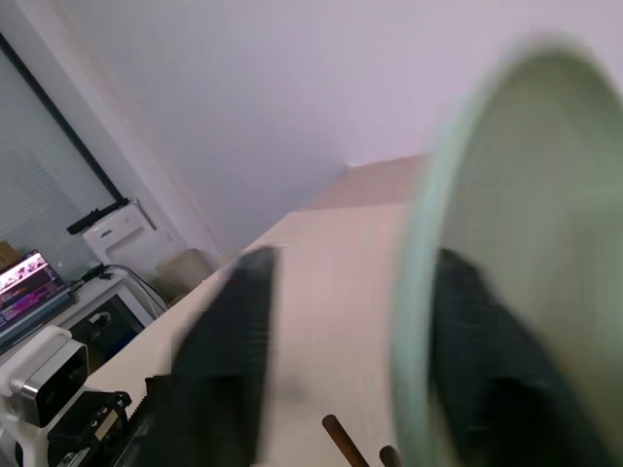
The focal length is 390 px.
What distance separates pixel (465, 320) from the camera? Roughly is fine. approximately 7 centimeters
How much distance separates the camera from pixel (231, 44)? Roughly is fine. approximately 86 centimeters
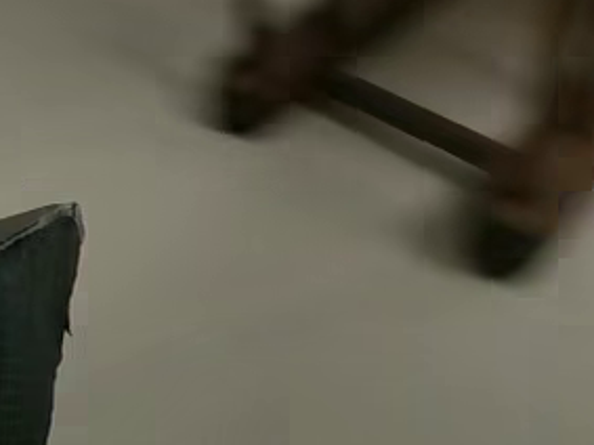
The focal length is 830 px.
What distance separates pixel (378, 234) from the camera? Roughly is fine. approximately 24 centimeters
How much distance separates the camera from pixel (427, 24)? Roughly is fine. approximately 32 centimeters
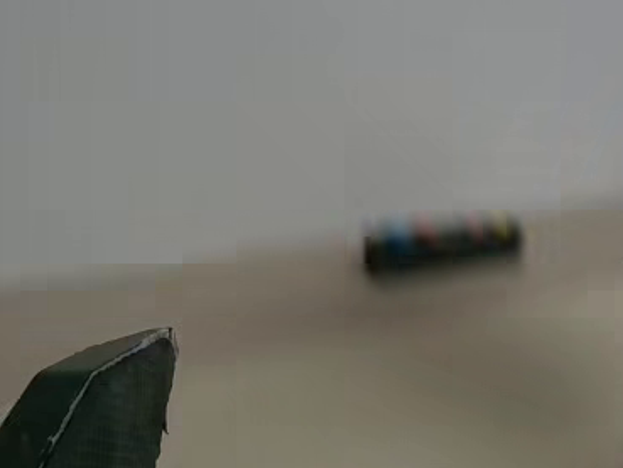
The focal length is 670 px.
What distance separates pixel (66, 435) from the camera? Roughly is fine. approximately 7 centimeters
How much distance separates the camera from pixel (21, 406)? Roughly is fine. approximately 7 centimeters
